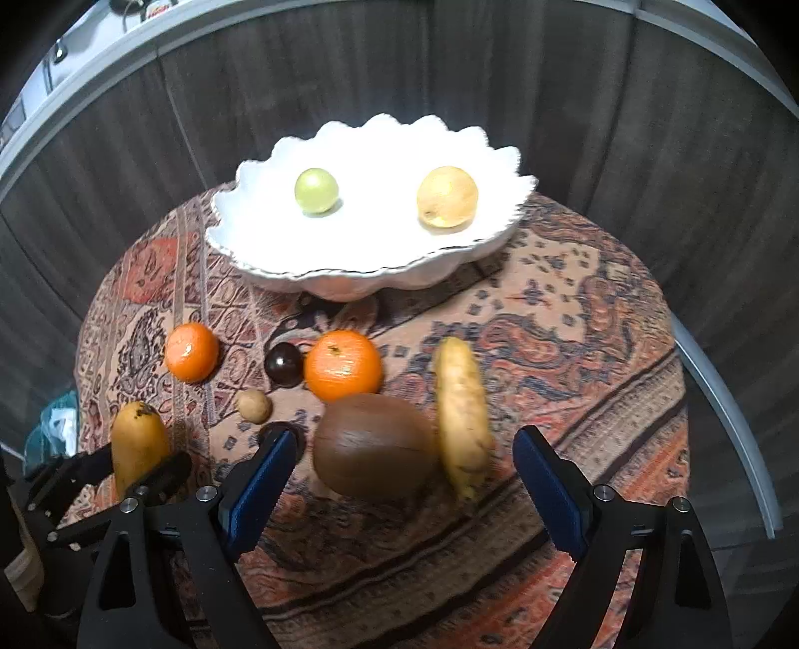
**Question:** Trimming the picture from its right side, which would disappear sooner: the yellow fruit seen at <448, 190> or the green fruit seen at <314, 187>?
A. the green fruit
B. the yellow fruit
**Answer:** B

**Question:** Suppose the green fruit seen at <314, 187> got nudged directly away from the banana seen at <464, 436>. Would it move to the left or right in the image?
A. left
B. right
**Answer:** A

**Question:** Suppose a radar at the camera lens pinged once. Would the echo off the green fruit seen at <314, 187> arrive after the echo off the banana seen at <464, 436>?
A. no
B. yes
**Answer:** B

